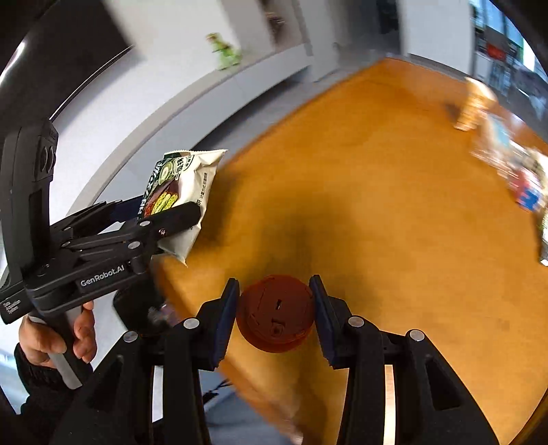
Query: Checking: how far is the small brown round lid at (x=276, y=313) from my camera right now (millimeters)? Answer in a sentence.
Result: The small brown round lid at (x=276, y=313) is at a depth of 93 mm.
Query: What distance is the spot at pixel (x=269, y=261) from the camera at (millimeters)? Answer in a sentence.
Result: The z-distance from the camera to the spot at pixel (x=269, y=261) is 182 mm.
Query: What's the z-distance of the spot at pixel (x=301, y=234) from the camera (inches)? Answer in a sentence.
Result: The spot at pixel (x=301, y=234) has a depth from the camera of 7 in.
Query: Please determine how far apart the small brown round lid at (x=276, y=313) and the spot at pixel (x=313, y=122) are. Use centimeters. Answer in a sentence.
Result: From the small brown round lid at (x=276, y=313) to the spot at pixel (x=313, y=122) it is 26 cm.
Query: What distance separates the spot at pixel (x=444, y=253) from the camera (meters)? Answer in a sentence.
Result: From the viewpoint of this photo, the spot at pixel (x=444, y=253) is 0.14 m away.
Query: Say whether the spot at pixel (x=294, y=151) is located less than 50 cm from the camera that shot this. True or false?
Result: true
